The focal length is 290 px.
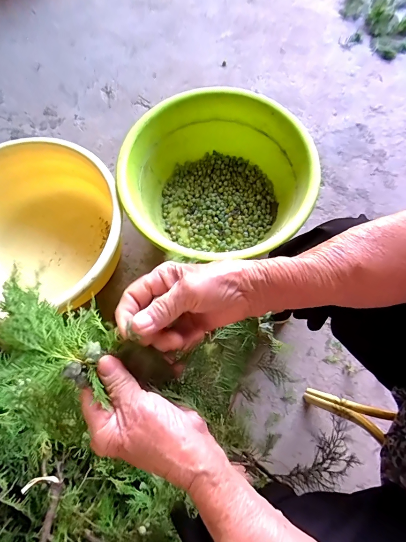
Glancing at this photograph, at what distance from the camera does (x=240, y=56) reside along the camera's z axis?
3.271 feet

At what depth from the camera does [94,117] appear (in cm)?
95.3

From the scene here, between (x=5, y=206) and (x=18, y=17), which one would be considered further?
(x=18, y=17)

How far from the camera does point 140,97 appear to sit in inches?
38.61

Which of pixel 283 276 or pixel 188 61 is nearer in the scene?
pixel 283 276

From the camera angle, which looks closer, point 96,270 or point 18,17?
point 96,270

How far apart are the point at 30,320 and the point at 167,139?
27.64 inches

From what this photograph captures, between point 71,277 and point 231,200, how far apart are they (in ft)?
1.590

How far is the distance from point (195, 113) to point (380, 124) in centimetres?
60.4

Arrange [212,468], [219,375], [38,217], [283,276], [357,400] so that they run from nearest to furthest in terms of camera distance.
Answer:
[212,468]
[283,276]
[219,375]
[357,400]
[38,217]

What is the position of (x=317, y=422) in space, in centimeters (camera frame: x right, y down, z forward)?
(26.4, 34.9, 67.8)

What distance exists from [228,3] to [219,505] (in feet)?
4.761

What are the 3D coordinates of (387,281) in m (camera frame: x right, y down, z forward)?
(0.166, 0.009, 0.264)

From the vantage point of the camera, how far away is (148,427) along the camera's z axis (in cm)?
22.1

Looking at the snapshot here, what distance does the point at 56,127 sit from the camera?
3.130 feet

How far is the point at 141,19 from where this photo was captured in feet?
3.387

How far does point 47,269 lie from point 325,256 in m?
0.732

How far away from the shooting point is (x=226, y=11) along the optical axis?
1082 mm

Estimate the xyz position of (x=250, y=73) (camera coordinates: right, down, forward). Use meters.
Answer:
(0.157, -0.652, 0.973)

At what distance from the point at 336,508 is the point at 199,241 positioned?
0.607 meters

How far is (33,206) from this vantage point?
2.568 feet

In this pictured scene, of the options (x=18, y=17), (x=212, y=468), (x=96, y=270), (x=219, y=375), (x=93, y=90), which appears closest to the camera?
(x=212, y=468)

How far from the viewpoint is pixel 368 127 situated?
0.922 metres
